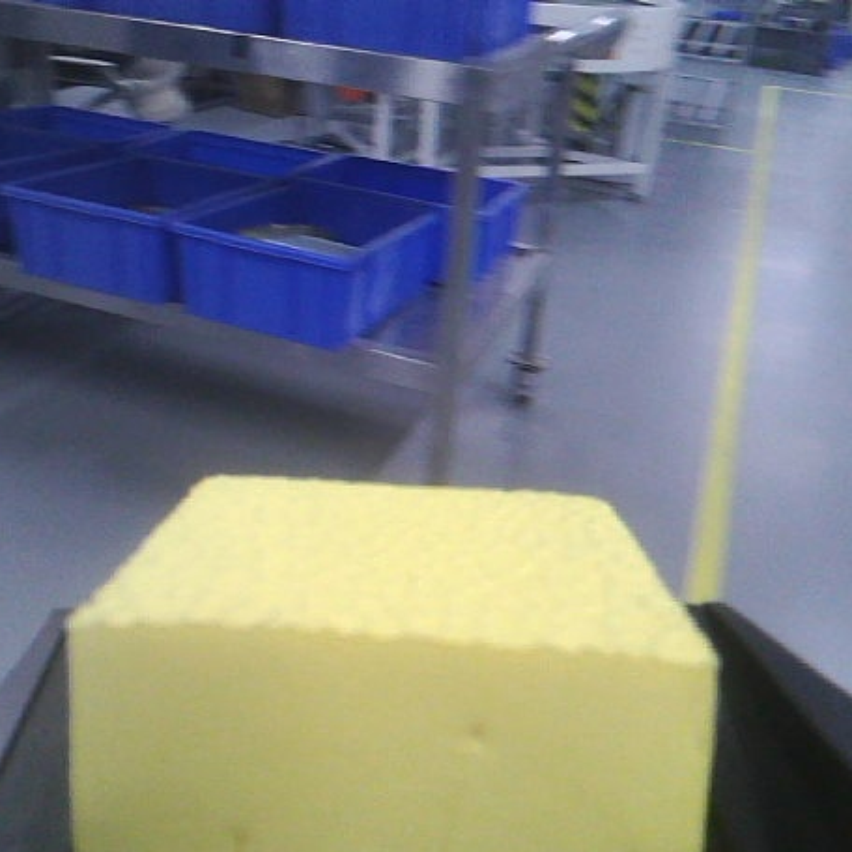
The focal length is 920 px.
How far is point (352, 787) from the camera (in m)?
0.08
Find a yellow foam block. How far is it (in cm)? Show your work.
Position in the image: (391, 692)
Opposite edges: (71, 686), (716, 686)
Span in pixels = 716 - 71 = 645 px
Physical span ~ 5.4 cm
Depth = focal length * physical span / span in pixels = 920 * 5.4 / 645 = 7.7 cm
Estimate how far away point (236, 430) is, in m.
2.18
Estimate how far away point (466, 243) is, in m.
1.49
